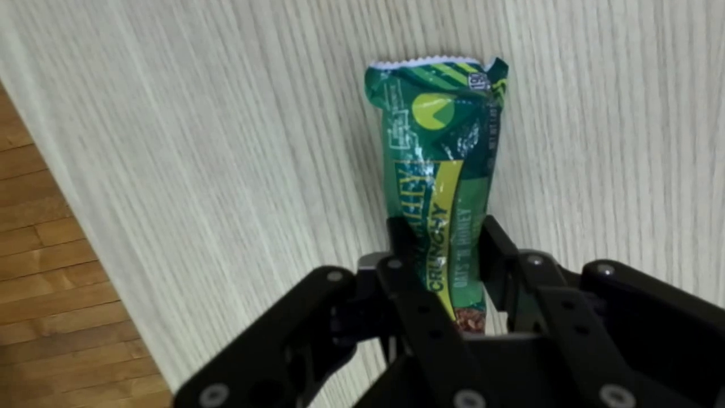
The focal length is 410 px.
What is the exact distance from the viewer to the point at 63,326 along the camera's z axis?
1051 mm

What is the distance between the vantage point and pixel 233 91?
0.160 meters

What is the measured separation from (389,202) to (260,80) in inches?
2.69

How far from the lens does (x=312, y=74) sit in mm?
159

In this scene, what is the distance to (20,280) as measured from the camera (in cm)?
100.6

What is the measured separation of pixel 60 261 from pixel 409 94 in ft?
3.755

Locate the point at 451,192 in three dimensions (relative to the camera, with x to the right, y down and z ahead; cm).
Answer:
(3.0, -0.2, 14.6)

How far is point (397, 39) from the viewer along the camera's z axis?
155 mm

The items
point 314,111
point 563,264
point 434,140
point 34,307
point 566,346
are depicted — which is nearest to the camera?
point 566,346

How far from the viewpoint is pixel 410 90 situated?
0.139 m

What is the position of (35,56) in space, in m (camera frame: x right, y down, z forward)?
(-0.124, -0.054, 0.155)

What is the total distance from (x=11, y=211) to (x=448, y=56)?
1159 millimetres

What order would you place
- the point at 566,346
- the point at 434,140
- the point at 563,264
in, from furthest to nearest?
the point at 563,264 > the point at 434,140 > the point at 566,346

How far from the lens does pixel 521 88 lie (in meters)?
0.162

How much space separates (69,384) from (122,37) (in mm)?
1318

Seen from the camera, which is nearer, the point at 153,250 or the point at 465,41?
the point at 465,41

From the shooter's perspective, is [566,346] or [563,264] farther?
[563,264]

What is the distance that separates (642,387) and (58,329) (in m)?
1.322

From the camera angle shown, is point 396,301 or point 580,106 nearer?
point 396,301

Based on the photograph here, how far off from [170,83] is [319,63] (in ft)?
0.190

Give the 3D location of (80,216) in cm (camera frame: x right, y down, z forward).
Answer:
(-12.3, 0.7, 17.7)

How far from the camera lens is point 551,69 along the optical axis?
15.9 centimetres

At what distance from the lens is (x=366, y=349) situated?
20.3cm
